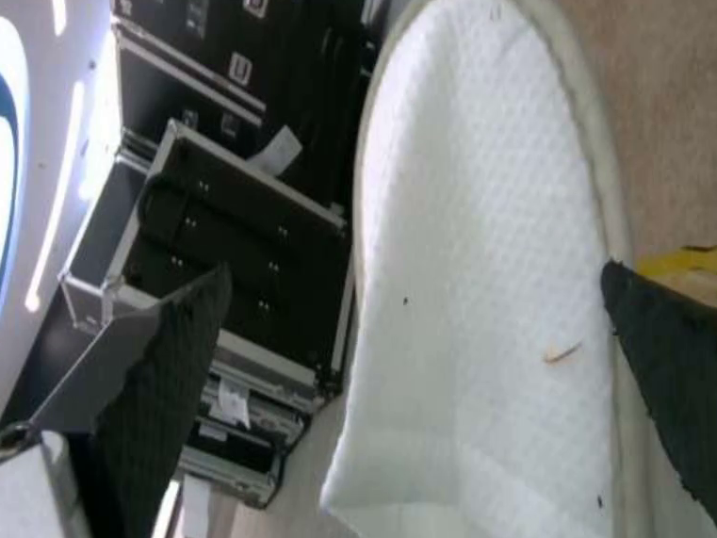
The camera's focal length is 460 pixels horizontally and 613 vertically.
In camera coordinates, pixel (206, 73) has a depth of 2518mm.
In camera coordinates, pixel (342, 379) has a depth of 1428mm.
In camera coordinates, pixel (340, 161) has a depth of 1796mm.
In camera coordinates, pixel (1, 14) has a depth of 4045mm.
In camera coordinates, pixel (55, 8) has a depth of 4612mm.
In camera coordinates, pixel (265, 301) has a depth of 1389mm.
